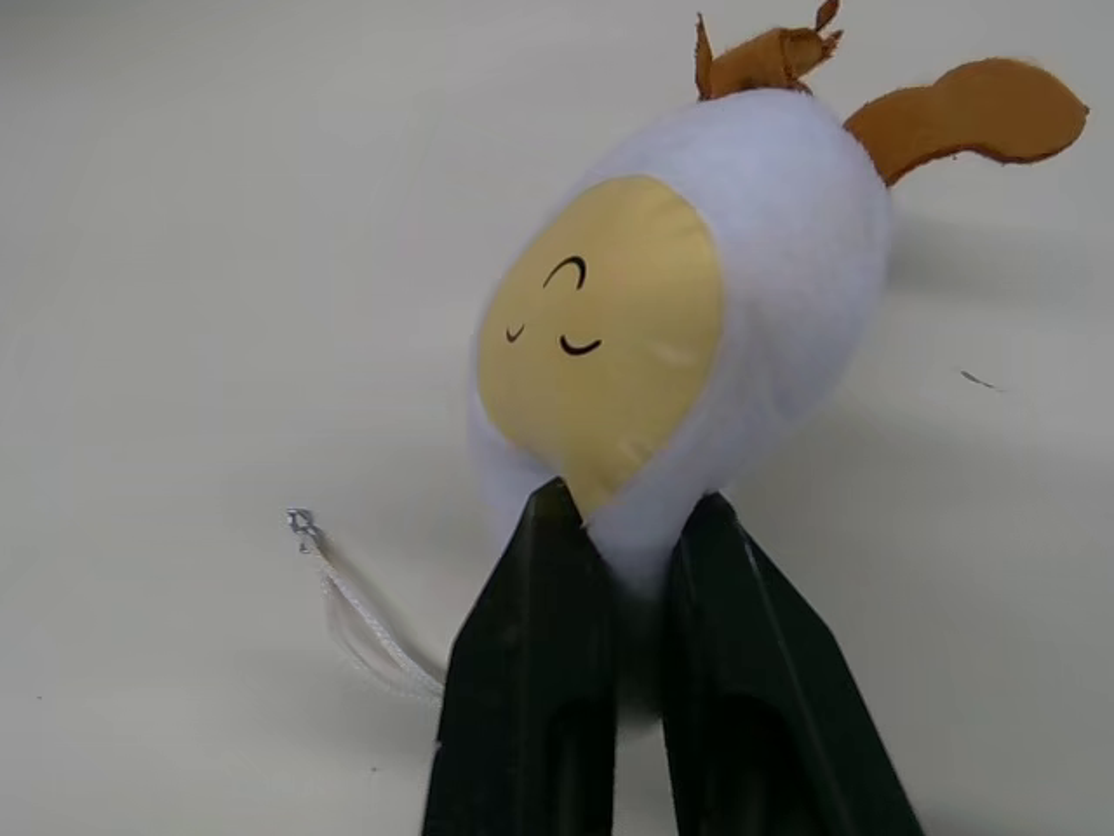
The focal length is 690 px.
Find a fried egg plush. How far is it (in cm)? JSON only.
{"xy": [679, 340], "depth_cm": 7.1}
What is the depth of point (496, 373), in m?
0.094
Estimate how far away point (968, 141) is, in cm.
8.2
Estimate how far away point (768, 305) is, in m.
0.072
